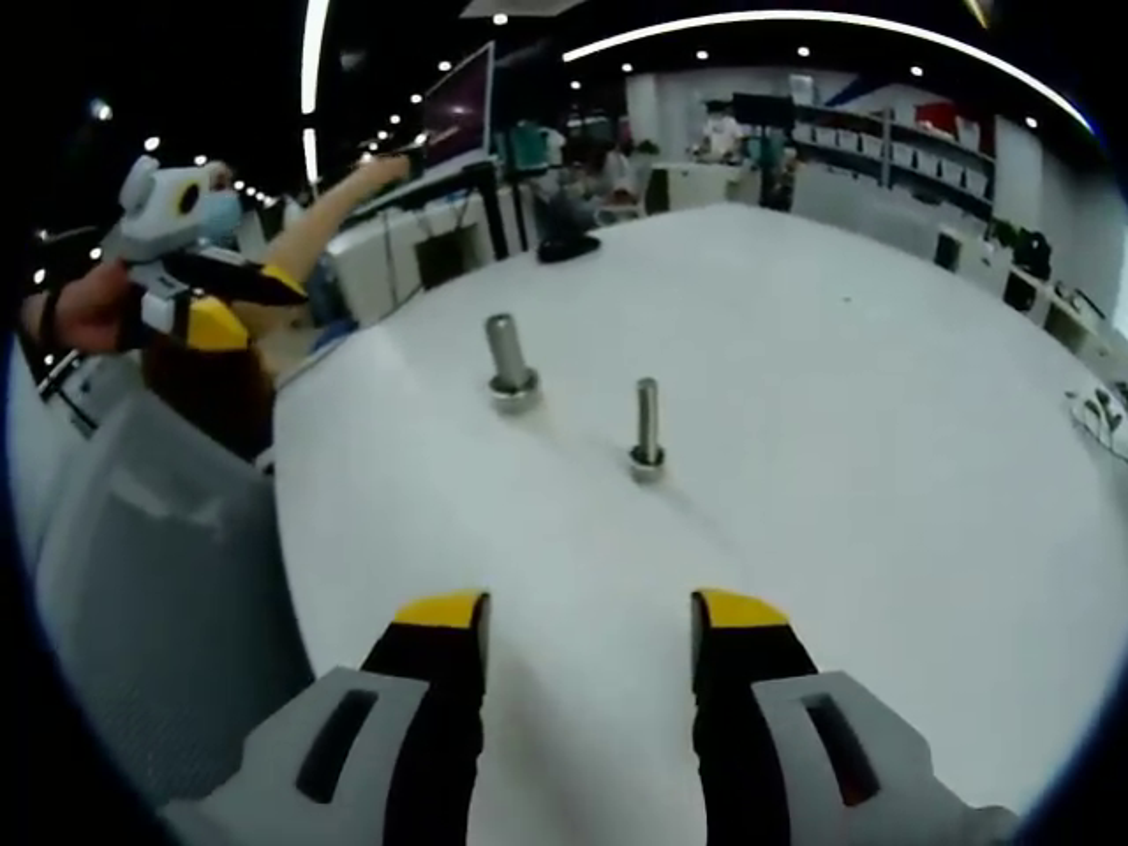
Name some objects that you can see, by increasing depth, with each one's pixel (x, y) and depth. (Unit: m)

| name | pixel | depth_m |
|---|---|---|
| silver metal bolt | [647, 457] | 0.192 |
| silver metal bolt | [513, 386] | 0.254 |
| black computer mouse | [554, 251] | 0.502 |
| white cabinet | [690, 184] | 2.445 |

